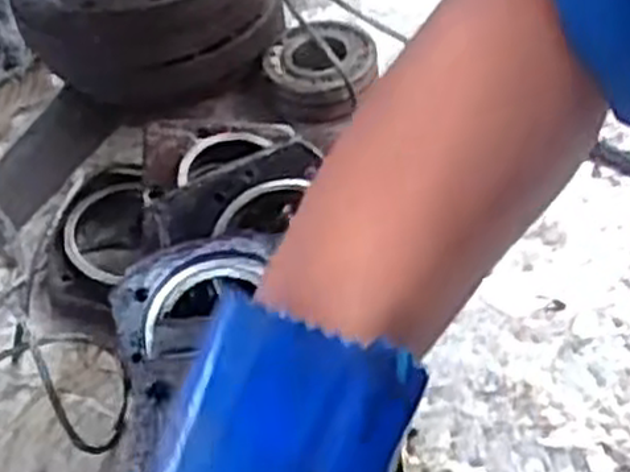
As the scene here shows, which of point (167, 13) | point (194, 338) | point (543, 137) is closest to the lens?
point (543, 137)

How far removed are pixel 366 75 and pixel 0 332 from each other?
1.375ft

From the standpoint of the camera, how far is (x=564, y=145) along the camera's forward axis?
0.355 m

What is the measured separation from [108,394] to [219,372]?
1.613 feet

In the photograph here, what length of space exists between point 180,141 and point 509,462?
37.3cm

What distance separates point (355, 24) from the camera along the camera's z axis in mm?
984

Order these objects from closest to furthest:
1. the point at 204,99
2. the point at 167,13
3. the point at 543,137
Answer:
the point at 543,137, the point at 167,13, the point at 204,99

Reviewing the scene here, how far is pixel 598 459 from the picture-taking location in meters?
0.658

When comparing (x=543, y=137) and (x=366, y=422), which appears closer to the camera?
(x=366, y=422)

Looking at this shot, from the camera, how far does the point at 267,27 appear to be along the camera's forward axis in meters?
0.938

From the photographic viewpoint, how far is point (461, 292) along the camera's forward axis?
348 millimetres

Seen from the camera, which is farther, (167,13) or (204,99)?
(204,99)

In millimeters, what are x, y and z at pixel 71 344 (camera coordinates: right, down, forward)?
(-189, 84, 745)

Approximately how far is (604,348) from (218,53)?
445 millimetres

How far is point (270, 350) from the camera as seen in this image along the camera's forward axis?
0.278 metres

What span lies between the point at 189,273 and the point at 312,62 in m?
0.340

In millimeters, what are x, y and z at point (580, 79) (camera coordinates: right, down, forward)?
(97, -57, 347)

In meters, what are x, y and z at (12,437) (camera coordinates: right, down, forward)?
(-0.223, 0.148, 0.712)

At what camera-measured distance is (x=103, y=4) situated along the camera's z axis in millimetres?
825

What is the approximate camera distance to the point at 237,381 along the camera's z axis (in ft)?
0.903

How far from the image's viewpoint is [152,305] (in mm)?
686

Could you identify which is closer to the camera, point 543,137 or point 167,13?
point 543,137

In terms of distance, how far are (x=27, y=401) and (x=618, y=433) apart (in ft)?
1.436
